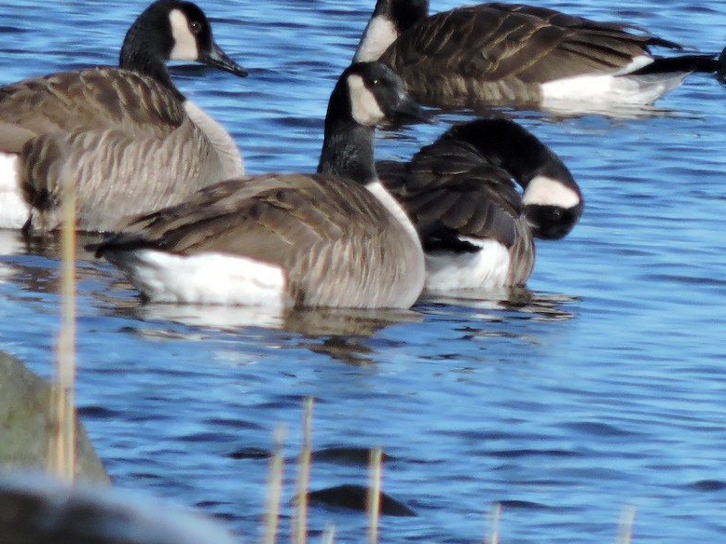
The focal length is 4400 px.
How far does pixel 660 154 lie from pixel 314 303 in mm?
9145

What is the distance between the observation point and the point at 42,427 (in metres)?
11.6

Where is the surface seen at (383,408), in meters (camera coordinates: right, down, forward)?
(0.08, 0.53, 17.04)

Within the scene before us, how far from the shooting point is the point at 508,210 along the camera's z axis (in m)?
22.1

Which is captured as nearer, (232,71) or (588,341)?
(588,341)

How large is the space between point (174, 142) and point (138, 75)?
0.45 metres

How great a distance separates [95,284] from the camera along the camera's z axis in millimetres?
21237

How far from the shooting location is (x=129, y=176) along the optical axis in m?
24.3

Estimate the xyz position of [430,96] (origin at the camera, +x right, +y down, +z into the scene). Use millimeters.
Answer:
(536, -1403, 35175)

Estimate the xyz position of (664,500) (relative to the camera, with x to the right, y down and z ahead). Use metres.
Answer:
(1.01, 0.77, 14.76)

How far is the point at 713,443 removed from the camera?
1623 centimetres

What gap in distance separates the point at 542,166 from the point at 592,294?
329 centimetres

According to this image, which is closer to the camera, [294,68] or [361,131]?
[361,131]

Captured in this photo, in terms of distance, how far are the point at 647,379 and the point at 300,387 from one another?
1545mm

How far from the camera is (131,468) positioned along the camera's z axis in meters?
14.8

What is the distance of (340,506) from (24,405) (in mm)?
2722

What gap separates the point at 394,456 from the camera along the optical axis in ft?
51.2

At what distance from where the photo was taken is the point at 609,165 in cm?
2888

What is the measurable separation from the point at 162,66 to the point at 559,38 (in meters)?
7.98

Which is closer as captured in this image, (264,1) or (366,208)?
(366,208)

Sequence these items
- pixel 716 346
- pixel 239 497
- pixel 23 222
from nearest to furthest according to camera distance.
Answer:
pixel 239 497
pixel 716 346
pixel 23 222

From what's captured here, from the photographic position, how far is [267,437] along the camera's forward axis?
52.1ft

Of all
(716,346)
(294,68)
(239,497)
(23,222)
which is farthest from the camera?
(294,68)
